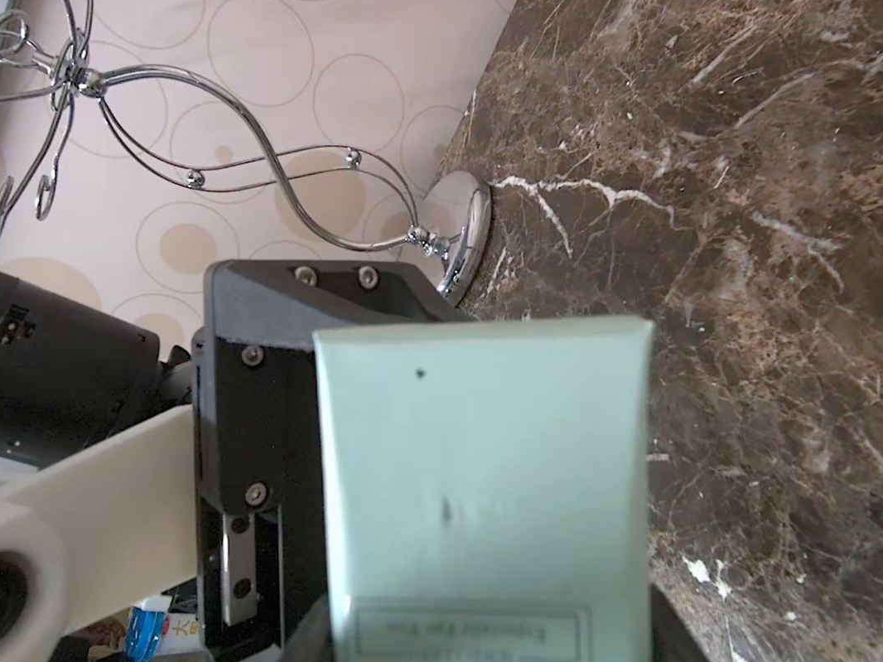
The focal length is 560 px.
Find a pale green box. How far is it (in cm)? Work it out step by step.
Location: (485, 424)
Edge pixels: (329, 564), (646, 561)
Apparent size = √((646 − 329)² + (564 − 561)²) = 317 px
Actual size ≈ 4.5 cm
Depth = focal length × actual size / apparent size = 560 × 4.5 / 317 = 7.9 cm
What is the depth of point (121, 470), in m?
0.150
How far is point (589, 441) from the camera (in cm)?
7.8
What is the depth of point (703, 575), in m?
0.242
